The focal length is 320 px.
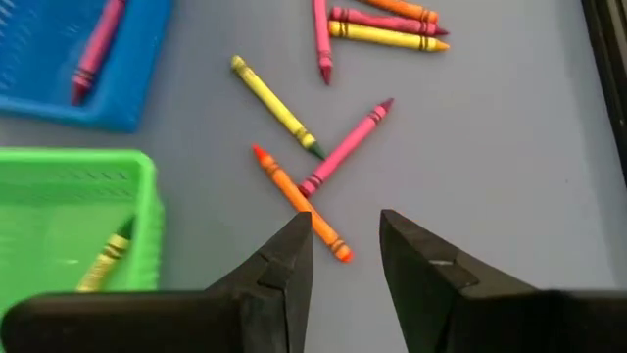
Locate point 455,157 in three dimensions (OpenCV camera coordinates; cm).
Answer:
(9.8, -1.3, 21.9)

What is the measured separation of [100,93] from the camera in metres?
0.141

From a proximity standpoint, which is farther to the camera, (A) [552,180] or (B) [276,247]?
(A) [552,180]

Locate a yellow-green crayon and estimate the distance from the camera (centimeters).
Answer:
(106, 257), 17.1 centimeters

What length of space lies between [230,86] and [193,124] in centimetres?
3.5

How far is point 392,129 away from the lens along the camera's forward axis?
0.716ft

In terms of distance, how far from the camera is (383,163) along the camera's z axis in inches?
8.33

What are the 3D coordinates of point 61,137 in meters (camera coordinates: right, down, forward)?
(-0.151, -0.023, 0.190)

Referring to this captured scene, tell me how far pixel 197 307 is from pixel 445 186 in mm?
205

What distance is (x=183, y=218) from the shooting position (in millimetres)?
187

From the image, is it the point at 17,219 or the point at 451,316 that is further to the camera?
the point at 17,219

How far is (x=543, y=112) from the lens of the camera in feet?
0.778

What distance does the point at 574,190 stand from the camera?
0.224 m

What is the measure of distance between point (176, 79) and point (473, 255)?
22.4cm

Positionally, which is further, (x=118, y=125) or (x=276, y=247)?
(x=118, y=125)

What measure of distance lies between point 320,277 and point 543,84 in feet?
0.735

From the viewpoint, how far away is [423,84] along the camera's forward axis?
0.230m

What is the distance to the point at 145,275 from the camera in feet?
0.475
